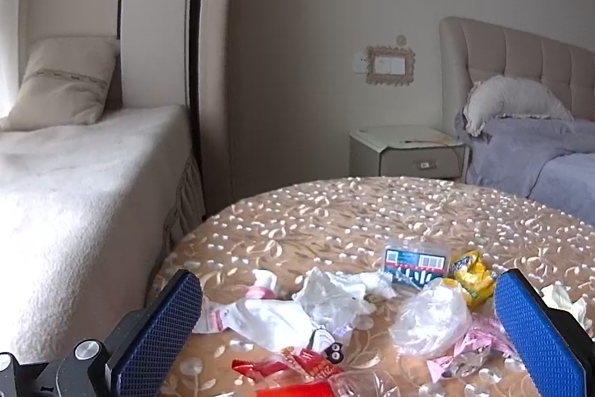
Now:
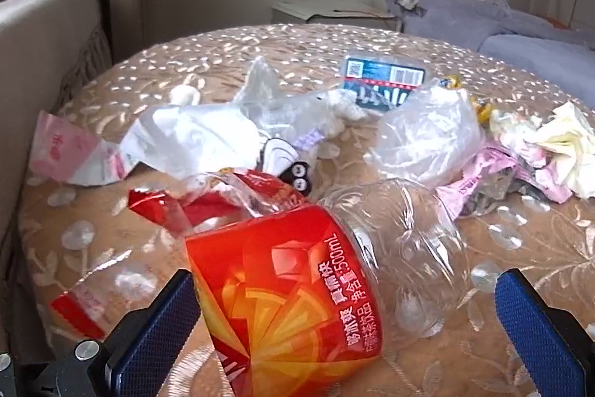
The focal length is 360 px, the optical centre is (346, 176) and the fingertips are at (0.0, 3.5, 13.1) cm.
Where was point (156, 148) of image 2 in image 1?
[246, 324]
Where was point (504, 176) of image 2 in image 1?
[482, 351]
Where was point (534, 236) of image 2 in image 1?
[502, 392]
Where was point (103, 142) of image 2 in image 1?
[205, 299]
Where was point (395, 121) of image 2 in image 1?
[409, 311]
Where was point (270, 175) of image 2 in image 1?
[315, 352]
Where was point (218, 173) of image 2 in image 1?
[283, 353]
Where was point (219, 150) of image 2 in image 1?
[286, 331]
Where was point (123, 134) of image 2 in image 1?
[221, 298]
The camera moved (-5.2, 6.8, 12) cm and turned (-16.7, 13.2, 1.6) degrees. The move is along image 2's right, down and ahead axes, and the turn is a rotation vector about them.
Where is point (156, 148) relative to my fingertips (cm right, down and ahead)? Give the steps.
In image 1: (246, 324)
Lens distortion: too large to triangulate
Estimated depth ≈ 18.6 cm
Right of the camera ≈ -10.9 cm
Down from the camera ≈ -1.6 cm
Offset = (right, down, depth) - fingertips = (-10.9, -1.6, 18.6) - (0.0, 3.5, 13.1) = (-10.9, -5.1, 5.5) cm
Between the fingers? no
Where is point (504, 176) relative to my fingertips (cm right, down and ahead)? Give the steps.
In image 1: (482, 351)
Lens distortion: too large to triangulate
Estimated depth ≈ 23.2 cm
Right of the camera ≈ 11.0 cm
Down from the camera ≈ 0.0 cm
Offset = (right, down, depth) - fingertips = (11.0, 0.0, 23.2) - (0.0, 3.5, 13.1) = (11.0, -3.5, 10.1) cm
Between the fingers? no
